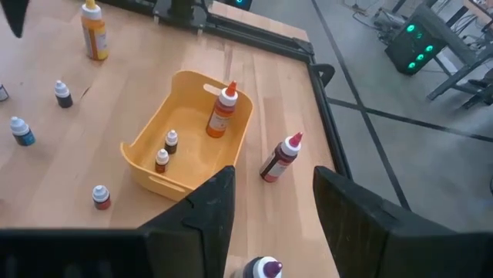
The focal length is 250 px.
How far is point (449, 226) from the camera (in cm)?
171.6
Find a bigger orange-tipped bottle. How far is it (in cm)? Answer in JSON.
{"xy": [223, 111], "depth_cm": 40.3}
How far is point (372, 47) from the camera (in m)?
3.333
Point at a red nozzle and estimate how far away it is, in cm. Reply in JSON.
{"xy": [295, 140], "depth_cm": 37.2}
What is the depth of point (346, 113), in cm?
214.3
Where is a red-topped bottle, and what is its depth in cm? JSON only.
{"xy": [285, 154], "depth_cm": 38.5}
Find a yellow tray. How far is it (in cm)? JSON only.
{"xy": [204, 154], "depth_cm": 42.4}
